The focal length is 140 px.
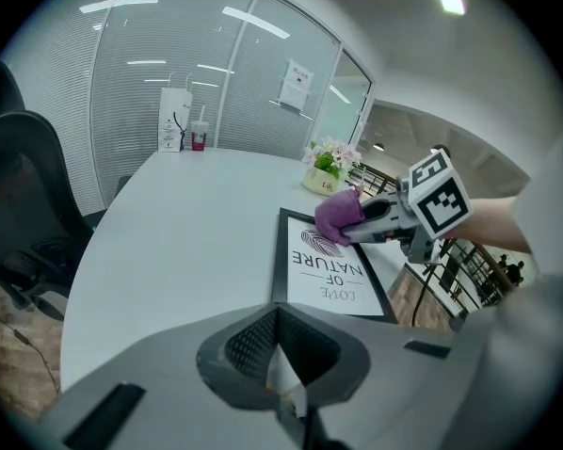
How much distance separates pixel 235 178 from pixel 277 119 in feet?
4.558

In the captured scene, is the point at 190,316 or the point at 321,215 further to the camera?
the point at 321,215

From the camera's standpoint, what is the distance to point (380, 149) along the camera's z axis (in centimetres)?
324.4

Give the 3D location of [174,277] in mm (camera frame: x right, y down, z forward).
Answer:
(-103, 50, 112)

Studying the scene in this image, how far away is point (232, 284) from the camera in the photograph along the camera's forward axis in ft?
0.417

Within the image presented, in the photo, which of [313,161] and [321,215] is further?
[313,161]

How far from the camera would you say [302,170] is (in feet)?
2.474

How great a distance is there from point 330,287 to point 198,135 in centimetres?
79.5

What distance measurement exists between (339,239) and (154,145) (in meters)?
1.412

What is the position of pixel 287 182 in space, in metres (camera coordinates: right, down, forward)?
(0.022, -0.149, 0.484)

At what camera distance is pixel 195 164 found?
1.356 feet

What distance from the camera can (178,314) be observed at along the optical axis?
3.42 inches

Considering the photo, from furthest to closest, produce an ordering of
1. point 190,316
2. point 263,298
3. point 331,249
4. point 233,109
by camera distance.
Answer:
point 233,109, point 331,249, point 263,298, point 190,316

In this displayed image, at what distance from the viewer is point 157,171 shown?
30.2cm

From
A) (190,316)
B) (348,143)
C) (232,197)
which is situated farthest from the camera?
(348,143)

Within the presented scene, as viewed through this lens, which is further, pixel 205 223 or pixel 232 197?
pixel 232 197

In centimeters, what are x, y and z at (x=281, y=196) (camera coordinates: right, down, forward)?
(0.1, -7.3, 35.8)

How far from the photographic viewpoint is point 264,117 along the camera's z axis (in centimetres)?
125.2

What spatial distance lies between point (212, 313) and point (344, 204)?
8.69 inches

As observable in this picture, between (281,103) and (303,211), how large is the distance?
1566 mm

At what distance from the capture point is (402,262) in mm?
259

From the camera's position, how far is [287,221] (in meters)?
0.236

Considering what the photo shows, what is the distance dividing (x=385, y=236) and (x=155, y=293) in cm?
28.4
